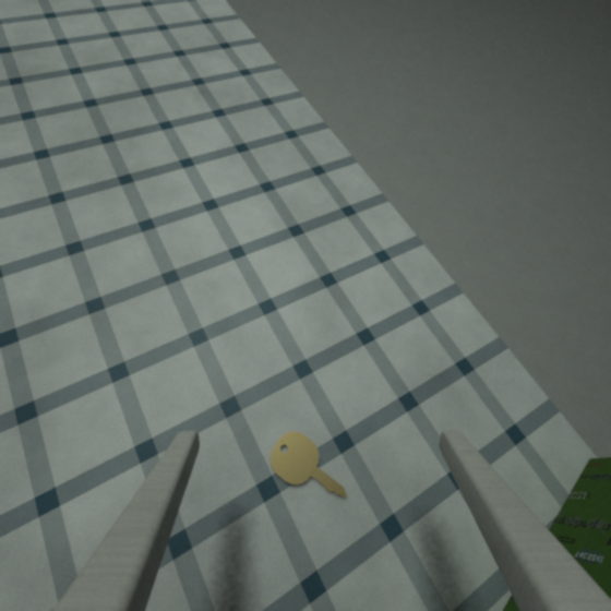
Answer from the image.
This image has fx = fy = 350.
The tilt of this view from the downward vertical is 28°.
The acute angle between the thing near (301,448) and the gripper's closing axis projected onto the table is 35°.
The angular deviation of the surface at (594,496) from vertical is 0°.
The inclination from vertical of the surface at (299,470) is 90°.
